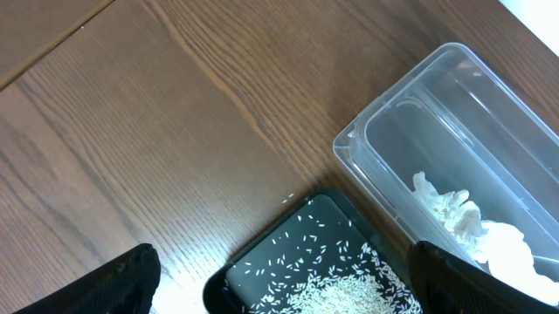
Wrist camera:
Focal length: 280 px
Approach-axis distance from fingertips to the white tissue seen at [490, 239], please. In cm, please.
15.9 centimetres.
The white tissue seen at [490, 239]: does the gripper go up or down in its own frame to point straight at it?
Down.
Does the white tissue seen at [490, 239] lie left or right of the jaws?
Right.
